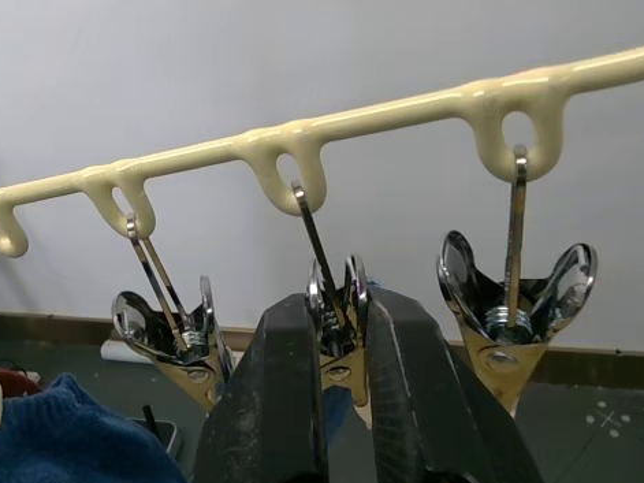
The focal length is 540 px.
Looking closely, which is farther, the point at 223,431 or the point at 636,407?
the point at 636,407

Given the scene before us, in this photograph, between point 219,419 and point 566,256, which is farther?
point 566,256

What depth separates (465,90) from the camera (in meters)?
0.106

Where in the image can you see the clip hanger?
(286, 149)

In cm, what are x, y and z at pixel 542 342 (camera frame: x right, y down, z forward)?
(4.8, 2.2, 12.0)

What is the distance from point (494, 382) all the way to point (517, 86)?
0.067 m

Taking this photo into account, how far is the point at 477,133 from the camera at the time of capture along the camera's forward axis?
109 mm

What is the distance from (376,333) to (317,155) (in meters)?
0.043

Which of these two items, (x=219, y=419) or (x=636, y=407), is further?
(x=636, y=407)

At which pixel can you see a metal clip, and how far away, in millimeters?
(337, 314), 112 millimeters

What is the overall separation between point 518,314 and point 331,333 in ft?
0.139

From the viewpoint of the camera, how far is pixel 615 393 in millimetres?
1019

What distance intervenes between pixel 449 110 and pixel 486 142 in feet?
0.033

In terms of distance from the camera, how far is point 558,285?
0.120 m

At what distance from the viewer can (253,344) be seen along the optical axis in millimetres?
83

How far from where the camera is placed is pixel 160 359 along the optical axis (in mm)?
127

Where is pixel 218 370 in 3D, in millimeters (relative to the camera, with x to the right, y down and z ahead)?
(-26, 32, 131)

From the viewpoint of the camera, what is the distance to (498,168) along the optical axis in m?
0.113

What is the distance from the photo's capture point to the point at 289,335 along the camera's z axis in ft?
0.265
